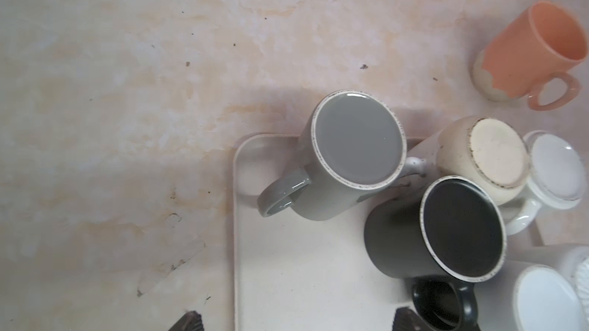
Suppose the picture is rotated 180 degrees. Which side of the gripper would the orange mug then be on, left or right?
left
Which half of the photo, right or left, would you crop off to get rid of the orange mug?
right
